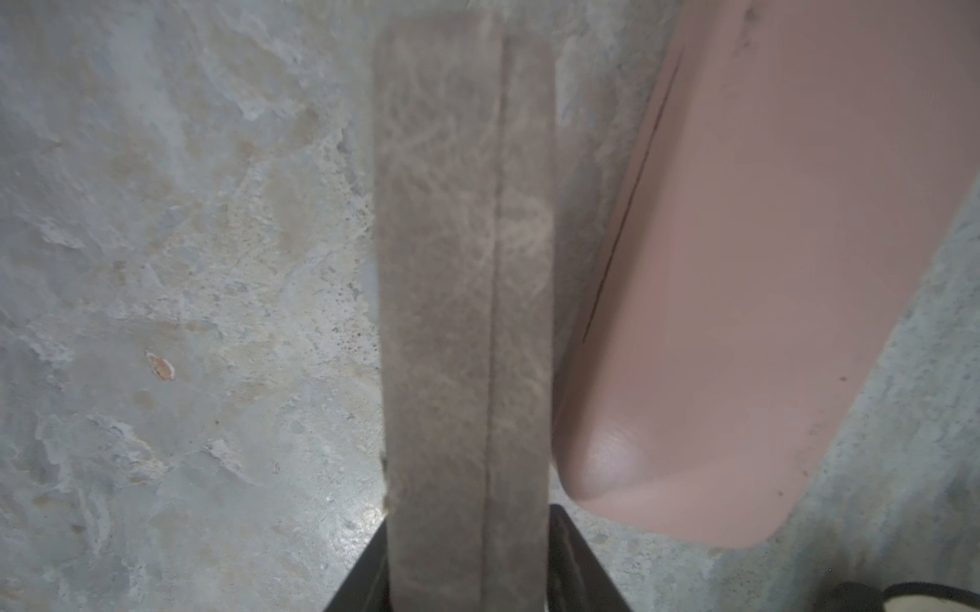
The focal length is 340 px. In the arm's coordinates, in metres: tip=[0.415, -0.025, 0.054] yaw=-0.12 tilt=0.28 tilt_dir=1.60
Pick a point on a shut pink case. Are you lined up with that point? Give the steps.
Shut pink case: at (741, 264)
Spot straight below the gripper: (484, 441)
Gap right in the picture ≈ 0.067 m
Gap up in the picture ≈ 0.064 m
Picture right, in the arm's axes = (cos(yaw), sin(yaw)) = (cos(-0.12), sin(-0.12)) = (0.993, -0.120)
Picture up, in the arm's axes = (-sin(yaw), cos(yaw)) = (0.120, 0.993)
Move = gap right × picture right + gap up × picture up = 0.067 × (0.993, -0.120) + 0.064 × (0.120, 0.993) = (0.074, 0.056) m
Goal = tip + move = (0.415, -0.025) + (0.074, 0.056) = (0.489, 0.031) m
Distance to move = √(0.074² + 0.056²) = 0.093 m
Lined up (within 0.02 m)? 0.093 ≥ 0.02, so no
